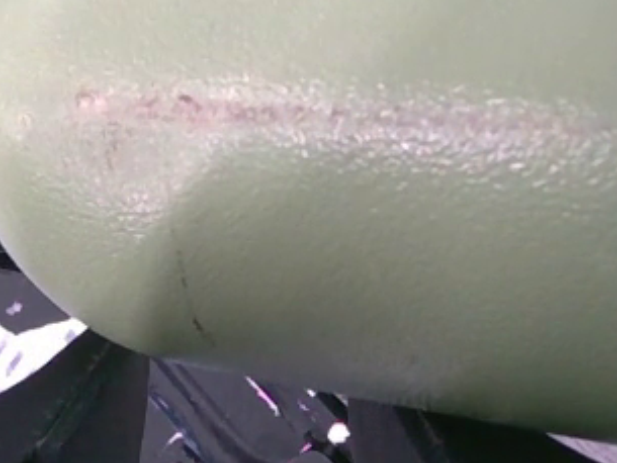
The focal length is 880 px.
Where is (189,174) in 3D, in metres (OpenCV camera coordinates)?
(-0.011, -0.005, 0.079)

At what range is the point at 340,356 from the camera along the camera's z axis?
0.282 ft

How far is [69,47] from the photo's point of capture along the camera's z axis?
0.276 ft

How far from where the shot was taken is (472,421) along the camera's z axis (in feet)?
0.309

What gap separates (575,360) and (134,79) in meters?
0.047

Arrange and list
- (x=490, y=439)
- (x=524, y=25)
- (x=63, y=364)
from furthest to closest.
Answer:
(x=63, y=364) > (x=490, y=439) > (x=524, y=25)

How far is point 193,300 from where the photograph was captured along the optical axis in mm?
84

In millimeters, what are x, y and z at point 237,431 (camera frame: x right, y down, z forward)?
(-30, 84, 368)

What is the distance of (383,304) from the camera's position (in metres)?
0.080

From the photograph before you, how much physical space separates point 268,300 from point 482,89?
0.091 ft

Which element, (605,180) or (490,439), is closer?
(605,180)

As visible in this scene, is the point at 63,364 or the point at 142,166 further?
the point at 63,364

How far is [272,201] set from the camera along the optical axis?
7.7 centimetres

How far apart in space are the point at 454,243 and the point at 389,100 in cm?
1.3

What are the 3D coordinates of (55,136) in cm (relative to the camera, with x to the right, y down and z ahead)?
(-2.5, -0.9, 8.5)

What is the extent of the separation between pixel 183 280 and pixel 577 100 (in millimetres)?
39

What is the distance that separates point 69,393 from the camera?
10.1 centimetres

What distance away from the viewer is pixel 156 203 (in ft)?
0.264

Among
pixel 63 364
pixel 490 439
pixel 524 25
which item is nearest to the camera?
pixel 524 25

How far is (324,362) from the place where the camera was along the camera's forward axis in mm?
88

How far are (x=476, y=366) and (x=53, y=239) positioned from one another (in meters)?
0.043
